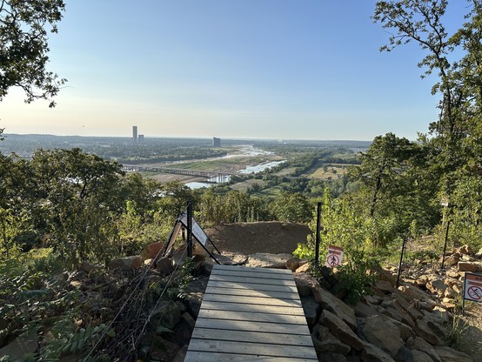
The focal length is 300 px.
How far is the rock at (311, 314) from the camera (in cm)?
343.2
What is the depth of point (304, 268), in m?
4.359
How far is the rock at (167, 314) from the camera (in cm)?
295.8
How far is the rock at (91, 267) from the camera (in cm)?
381.4
